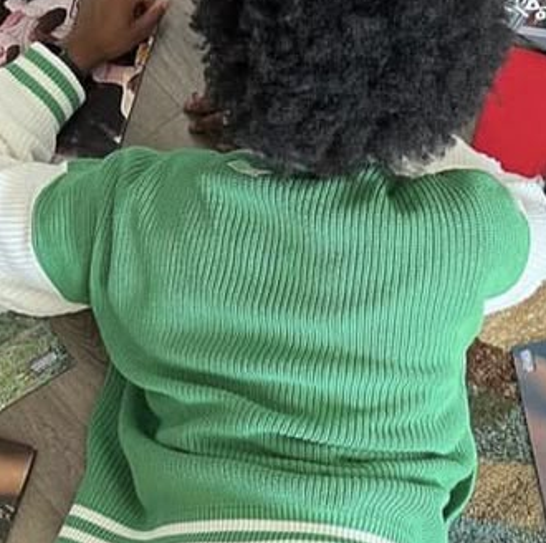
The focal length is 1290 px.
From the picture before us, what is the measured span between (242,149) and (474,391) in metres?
0.31

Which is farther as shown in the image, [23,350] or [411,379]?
[23,350]

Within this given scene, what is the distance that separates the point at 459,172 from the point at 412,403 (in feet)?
0.49

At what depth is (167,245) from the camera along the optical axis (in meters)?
0.79

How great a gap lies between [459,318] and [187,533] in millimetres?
217

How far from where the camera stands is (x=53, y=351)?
99 cm

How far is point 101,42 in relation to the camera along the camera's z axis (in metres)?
1.01

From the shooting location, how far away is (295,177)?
0.77 meters

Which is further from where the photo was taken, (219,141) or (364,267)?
(219,141)

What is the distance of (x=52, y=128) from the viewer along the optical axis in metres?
0.98

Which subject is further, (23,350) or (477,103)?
(23,350)

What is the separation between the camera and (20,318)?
3.25 feet

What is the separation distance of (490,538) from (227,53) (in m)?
0.44

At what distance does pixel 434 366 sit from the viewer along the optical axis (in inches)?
31.2

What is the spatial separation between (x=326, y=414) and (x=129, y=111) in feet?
1.17

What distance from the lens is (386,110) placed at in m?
0.73

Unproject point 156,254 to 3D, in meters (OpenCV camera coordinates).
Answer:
(-0.07, -0.01, 0.79)

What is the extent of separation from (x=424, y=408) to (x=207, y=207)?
0.60 ft

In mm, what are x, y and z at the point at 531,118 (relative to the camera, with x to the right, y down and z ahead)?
(208, -122, 1044)

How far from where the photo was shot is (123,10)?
40.3 inches

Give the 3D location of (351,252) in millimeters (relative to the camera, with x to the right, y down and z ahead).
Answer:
(46, -11, 761)
